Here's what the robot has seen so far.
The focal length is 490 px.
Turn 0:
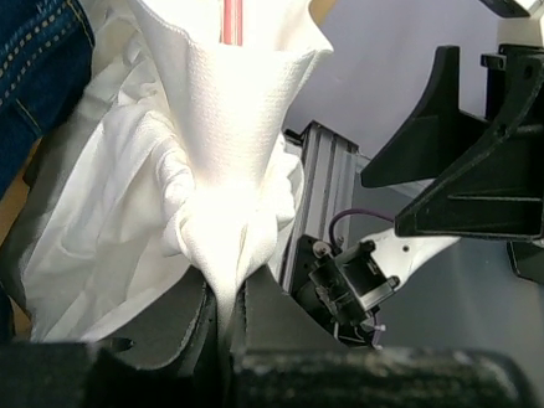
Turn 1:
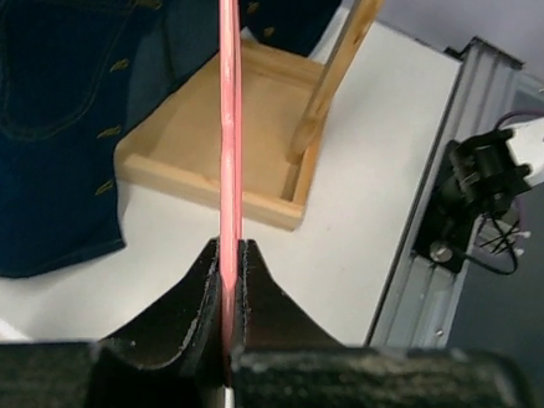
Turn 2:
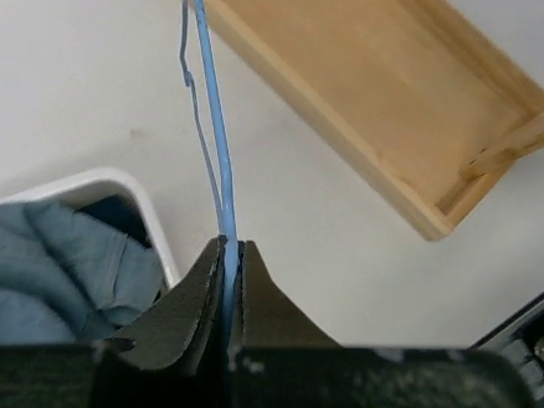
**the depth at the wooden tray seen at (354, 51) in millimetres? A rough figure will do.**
656 mm

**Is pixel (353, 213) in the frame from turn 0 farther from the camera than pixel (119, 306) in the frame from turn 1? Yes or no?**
Yes

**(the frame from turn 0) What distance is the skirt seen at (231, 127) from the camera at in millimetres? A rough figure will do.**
116 mm

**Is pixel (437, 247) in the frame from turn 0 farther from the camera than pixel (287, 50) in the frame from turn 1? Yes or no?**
No

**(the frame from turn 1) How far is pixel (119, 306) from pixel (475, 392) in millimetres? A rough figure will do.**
569 mm

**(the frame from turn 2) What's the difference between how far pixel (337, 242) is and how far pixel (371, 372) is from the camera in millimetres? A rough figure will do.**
575 mm

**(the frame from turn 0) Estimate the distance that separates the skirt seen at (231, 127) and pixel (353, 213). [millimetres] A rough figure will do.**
667 mm

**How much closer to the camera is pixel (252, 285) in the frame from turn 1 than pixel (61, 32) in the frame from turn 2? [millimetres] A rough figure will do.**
514 mm

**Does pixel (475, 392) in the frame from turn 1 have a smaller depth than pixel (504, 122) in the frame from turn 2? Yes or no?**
Yes

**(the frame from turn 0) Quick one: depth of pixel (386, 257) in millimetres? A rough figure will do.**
536 mm

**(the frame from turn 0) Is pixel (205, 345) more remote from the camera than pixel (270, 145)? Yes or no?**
No

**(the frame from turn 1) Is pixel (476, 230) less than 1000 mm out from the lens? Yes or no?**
Yes

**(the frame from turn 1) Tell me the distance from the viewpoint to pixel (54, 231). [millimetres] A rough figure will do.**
483 mm

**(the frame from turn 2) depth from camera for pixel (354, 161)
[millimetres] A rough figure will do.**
611 mm

